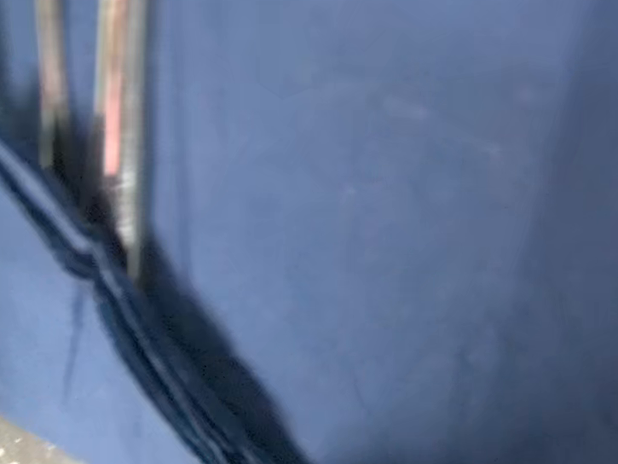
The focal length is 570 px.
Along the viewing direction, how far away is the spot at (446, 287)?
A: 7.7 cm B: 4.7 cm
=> A
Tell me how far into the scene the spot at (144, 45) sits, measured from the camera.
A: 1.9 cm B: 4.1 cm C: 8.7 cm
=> C
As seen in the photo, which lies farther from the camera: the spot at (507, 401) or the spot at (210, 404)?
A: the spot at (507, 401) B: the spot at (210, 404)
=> B
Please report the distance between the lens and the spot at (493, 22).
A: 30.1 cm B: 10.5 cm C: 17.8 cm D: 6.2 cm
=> D
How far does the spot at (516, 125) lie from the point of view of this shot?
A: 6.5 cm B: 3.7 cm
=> A
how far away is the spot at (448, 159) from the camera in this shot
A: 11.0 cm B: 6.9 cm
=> B
